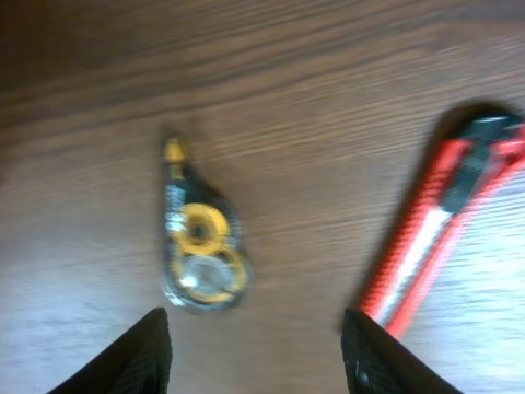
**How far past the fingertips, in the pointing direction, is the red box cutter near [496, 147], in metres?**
0.079 m

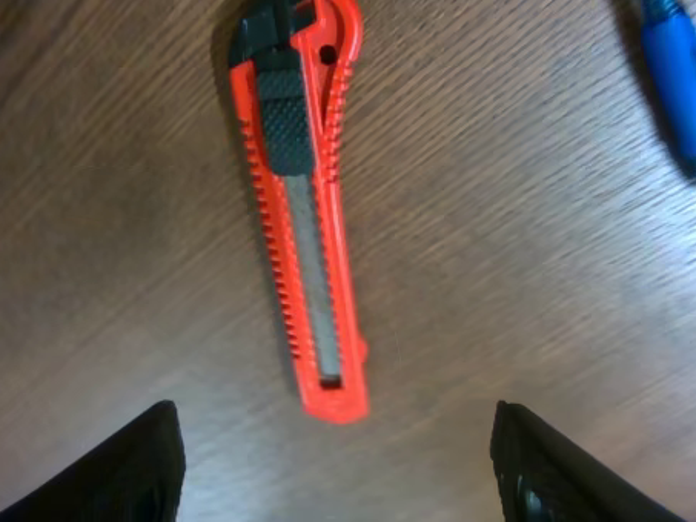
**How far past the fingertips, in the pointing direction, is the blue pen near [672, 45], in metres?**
0.067 m

